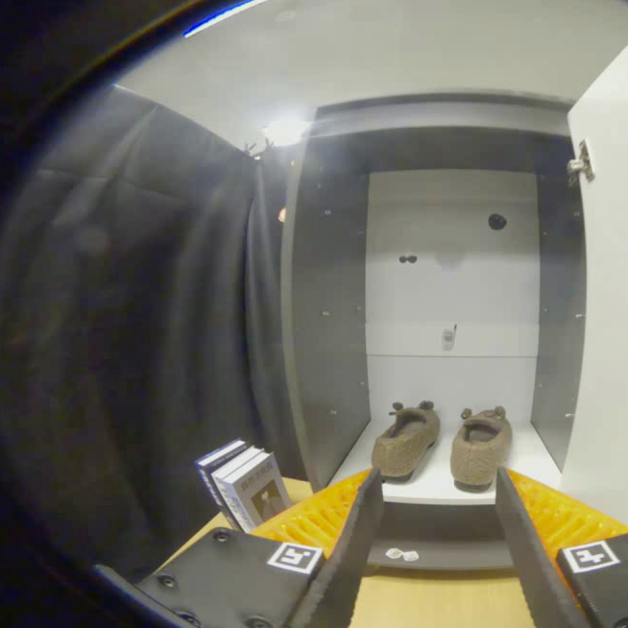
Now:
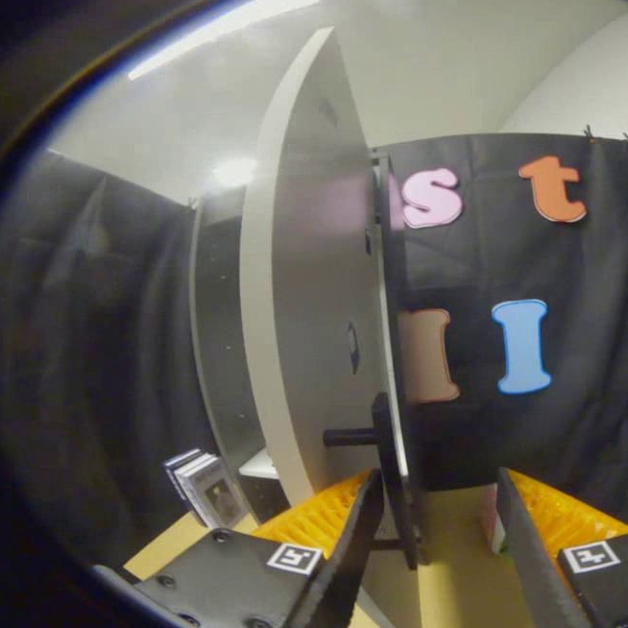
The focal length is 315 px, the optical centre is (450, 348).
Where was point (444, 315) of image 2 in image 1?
hidden
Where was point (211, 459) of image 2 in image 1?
[261, 456]
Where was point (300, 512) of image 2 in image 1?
on the gripper
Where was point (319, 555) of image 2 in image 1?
on the gripper
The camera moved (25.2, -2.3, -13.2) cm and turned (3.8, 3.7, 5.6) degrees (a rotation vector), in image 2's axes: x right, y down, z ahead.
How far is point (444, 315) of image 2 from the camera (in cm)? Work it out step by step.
In image 1: hidden, so can't triangulate
Depth ≈ 96.8 cm
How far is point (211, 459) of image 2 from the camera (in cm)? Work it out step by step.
In image 1: (261, 456)
Lens distortion: too large to triangulate
Depth ≈ 64.1 cm
